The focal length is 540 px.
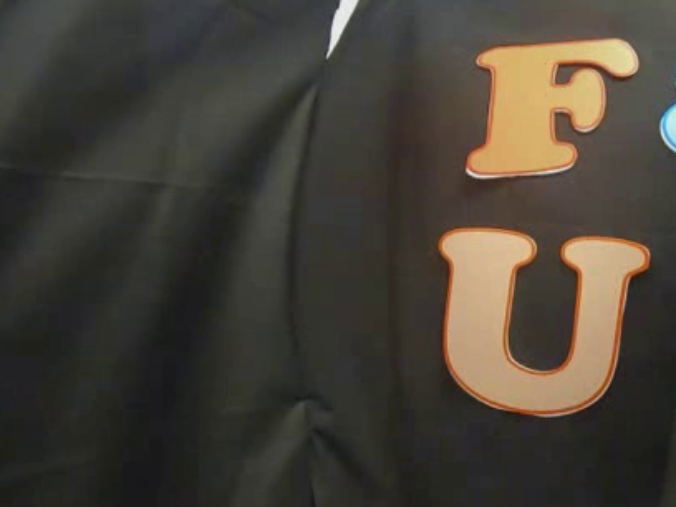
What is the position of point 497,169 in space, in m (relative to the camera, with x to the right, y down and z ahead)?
(0.267, -0.171, 0.901)

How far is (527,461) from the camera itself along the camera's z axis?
2.563ft

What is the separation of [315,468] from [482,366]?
0.381 metres

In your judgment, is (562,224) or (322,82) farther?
(322,82)

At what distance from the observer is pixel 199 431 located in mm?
800

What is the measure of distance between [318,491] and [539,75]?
960 millimetres

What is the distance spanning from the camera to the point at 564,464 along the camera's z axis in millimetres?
744

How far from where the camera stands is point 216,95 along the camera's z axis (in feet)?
2.960

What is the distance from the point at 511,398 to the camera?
0.813m

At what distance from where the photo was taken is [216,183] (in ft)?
2.944

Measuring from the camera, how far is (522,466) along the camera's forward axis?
0.786 meters

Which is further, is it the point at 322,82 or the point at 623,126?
the point at 322,82

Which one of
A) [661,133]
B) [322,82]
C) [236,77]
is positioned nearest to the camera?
[661,133]

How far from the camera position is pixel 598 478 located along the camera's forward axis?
27.84 inches

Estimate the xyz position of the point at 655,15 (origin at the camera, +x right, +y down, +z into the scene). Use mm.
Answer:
(526, -581, 835)

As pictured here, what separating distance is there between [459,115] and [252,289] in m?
0.505

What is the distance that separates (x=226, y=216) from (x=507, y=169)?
488 millimetres

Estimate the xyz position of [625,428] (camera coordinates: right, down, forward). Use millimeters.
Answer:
(442, 310, 695)

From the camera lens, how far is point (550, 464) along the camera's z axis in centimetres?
75.7

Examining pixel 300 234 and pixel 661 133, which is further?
pixel 300 234

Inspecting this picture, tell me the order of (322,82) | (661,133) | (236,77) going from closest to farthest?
(661,133) < (236,77) < (322,82)

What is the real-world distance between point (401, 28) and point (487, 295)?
0.700 metres

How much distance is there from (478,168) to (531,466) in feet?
1.978
